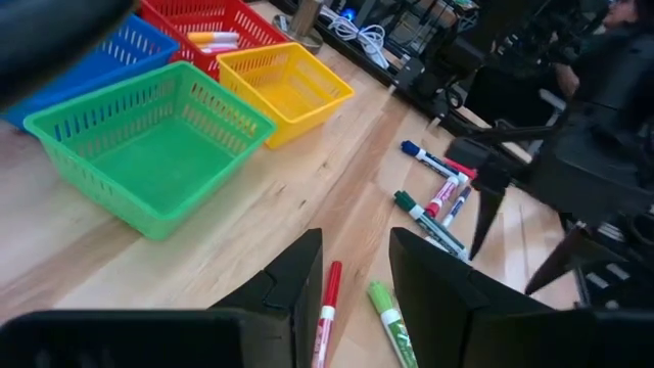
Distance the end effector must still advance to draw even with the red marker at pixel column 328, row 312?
The remaining forward travel before the fingers are even with the red marker at pixel column 328, row 312 is 4.9 inches.

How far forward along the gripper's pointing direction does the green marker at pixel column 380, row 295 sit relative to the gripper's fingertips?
Only counting the approach direction, the green marker at pixel column 380, row 295 is forward of the fingertip plane by 6.1 inches.

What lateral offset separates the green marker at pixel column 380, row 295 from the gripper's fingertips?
The arm's lateral step to align the jaws with the green marker at pixel column 380, row 295 is 1.4 inches right.

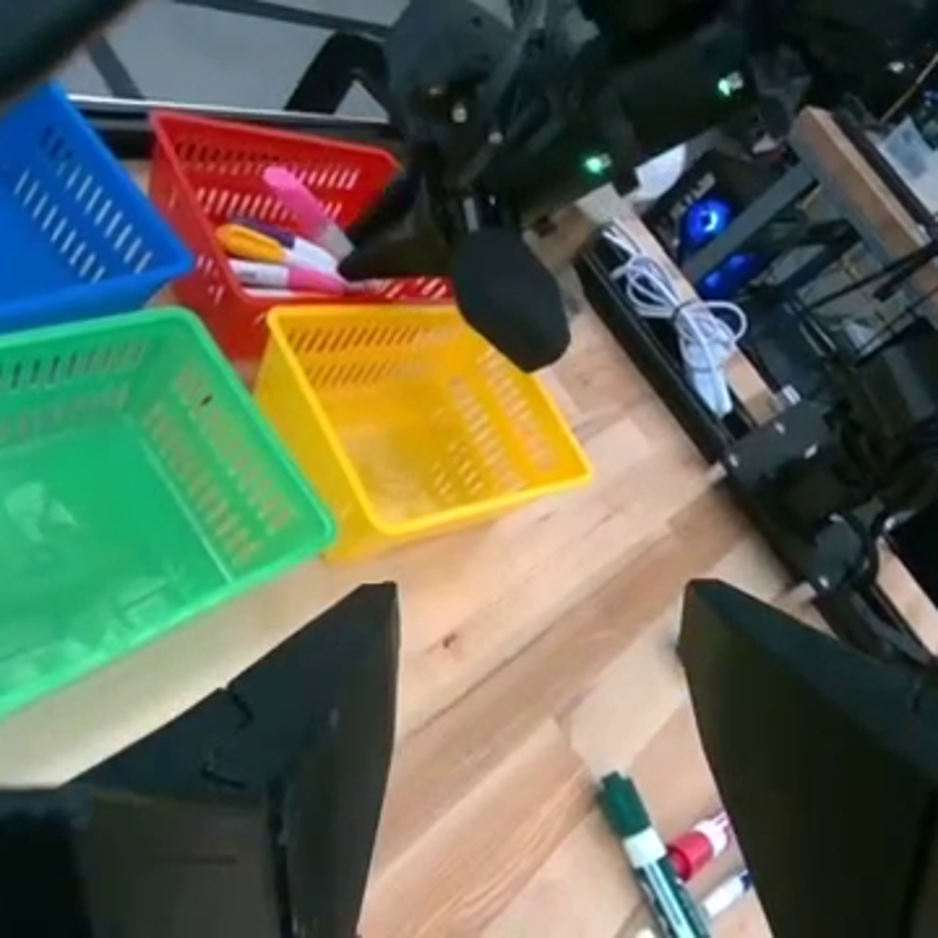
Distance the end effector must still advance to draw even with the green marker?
The remaining forward travel before the fingers are even with the green marker is 7.7 inches.

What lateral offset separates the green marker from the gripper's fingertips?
The arm's lateral step to align the jaws with the green marker is 2.8 inches right.

